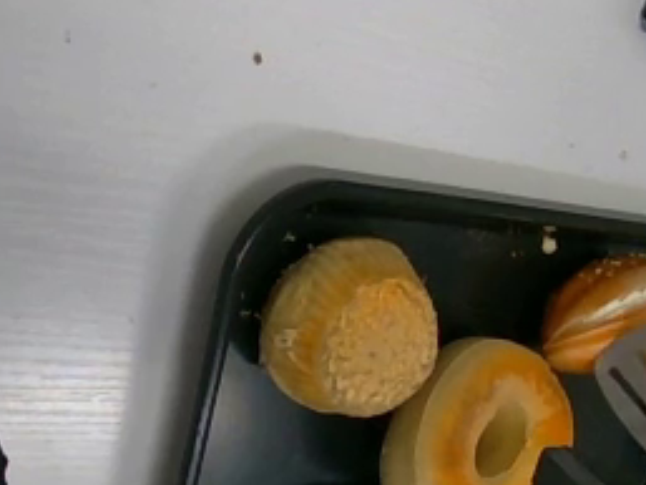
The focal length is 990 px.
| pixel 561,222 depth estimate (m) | 0.414 |
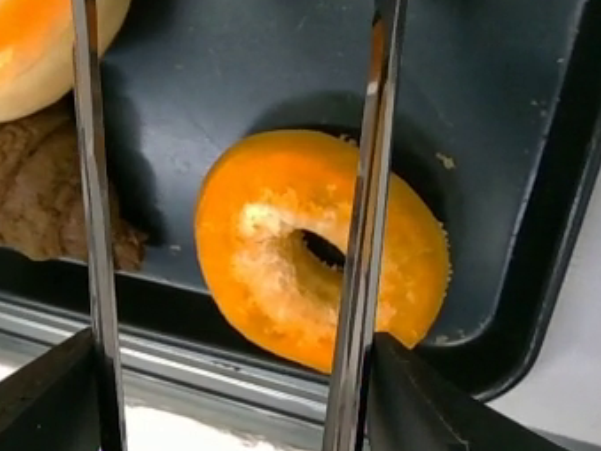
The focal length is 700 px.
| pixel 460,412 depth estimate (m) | 0.097 |
